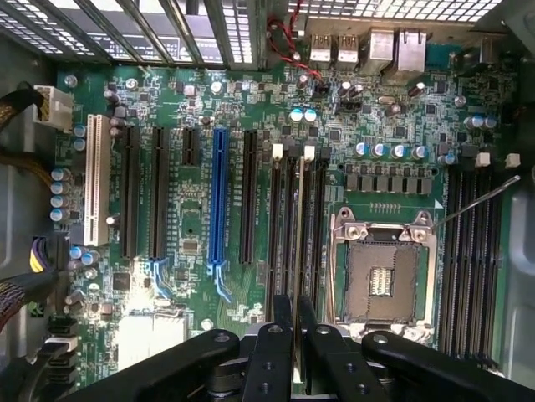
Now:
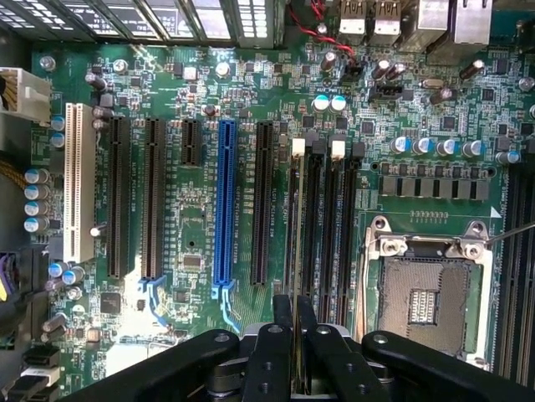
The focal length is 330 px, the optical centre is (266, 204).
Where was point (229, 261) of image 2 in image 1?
[221, 245]
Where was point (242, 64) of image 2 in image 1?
[232, 83]
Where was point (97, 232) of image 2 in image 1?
[112, 220]
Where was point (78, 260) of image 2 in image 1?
[96, 244]
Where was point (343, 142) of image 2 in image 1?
[313, 147]
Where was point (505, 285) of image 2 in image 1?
[446, 263]
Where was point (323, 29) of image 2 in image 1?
[298, 57]
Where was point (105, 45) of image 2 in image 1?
[119, 67]
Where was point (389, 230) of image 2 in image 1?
[352, 219]
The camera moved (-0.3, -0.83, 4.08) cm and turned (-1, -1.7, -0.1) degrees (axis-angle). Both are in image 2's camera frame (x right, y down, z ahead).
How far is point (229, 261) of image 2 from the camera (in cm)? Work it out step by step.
In image 1: (221, 245)
Lens distortion: small
Without the rotation = (221, 245) rotated by (1, 1.7, 0.1) degrees = (231, 239)
Parallax in y = 239 - 261 = -22 px
Pixels from centre = 239 - 204 = 35 px
Depth = (focal length * move down - pixels from centre * move ahead) / parallax = (330 * (-0.83) - 35 * 4.08) / (-22) = (-273.9 - 142.8) / (-22) = -416.7 / (-22) = 18.9 cm
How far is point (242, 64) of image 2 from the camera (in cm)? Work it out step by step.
In image 1: (232, 83)
Lens distortion: small
Without the rotation = (232, 83) rotated by (1, 1.7, 0.1) degrees = (242, 77)
Parallax in y = 77 - 64 = 13 px
Pixels from centre = 77 - 204 = -127 px
Depth = (focal length * move down - pixels from centre * move ahead) / parallax = (330 * (-0.83) - (-127) * 4.08) / 13 = (-273.9 - (-518.16)) / 13 = 244.26 / 13 = 18.8 cm
